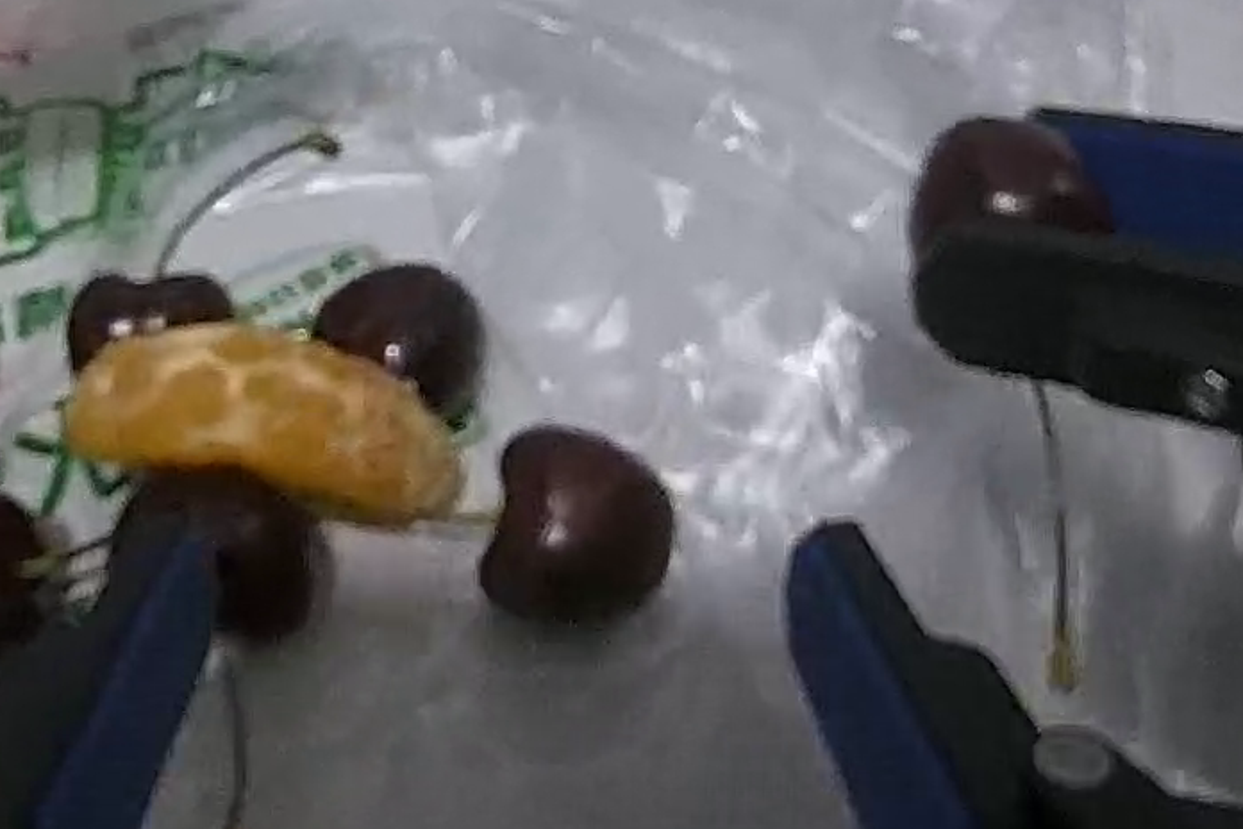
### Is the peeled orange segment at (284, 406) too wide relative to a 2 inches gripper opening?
No.

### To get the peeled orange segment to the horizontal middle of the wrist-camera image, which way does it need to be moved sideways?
Right.

